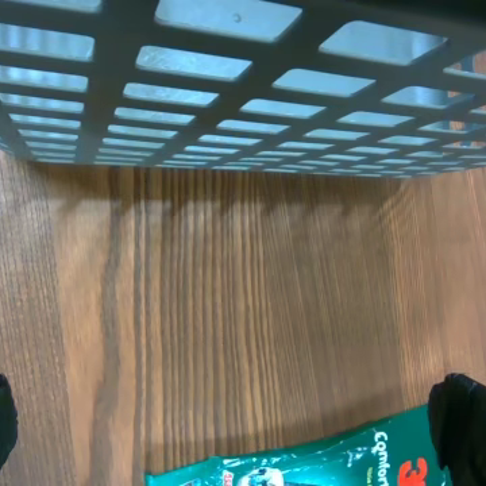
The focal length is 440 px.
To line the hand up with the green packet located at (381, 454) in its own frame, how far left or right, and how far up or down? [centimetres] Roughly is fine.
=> It's 12 centimetres right and 23 centimetres down in the gripper's frame.
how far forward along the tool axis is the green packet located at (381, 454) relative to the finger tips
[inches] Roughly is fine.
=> Approx. 7 inches.
